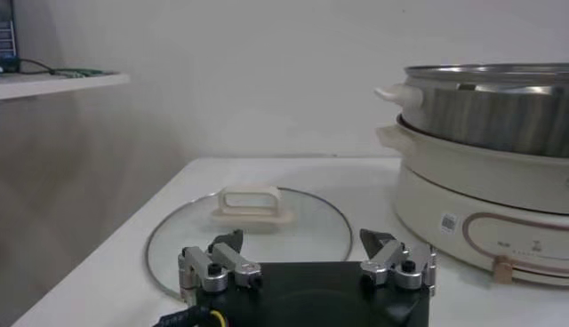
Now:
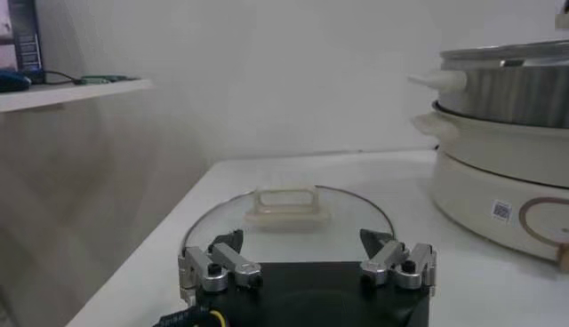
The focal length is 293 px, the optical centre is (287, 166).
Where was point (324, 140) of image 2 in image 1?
[301, 145]
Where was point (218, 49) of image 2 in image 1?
[199, 49]
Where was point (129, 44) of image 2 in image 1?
[110, 38]
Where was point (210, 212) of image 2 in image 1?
[179, 211]
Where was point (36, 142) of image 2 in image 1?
[9, 131]
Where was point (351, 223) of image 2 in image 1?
[313, 227]
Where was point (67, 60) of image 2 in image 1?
[44, 50]
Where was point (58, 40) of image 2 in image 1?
[35, 28]
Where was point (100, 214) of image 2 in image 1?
[73, 207]
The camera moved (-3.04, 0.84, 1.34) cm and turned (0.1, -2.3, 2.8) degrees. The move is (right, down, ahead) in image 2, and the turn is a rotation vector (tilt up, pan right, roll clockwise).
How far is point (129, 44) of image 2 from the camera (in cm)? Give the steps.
Match in image 1: (110, 38)
Lens distortion: small
With the camera's turn undone = (110, 38) rotated by (-0.1, 2.3, -2.8) degrees = (120, 50)
Parallax in x = 120 − 129 = -9 px, too small to triangulate
Depth ≈ 68.2 cm
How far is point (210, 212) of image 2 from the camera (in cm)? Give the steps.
Match in image 1: (179, 211)
Lens distortion: small
With the camera's turn undone = (179, 211) rotated by (-0.1, 2.3, -2.8) degrees = (194, 216)
Parallax in x = 194 − 210 = -16 px
Pixels from centre = 194 − 287 = -93 px
Depth = (focal length × move right − pixels from centre × move ahead) / parallax = (293 × (-3.04) − (-93) × 1.34) / (-16) = (-890.72 − (-124.62)) / (-16) = -766.1 / (-16) = 47.9 cm
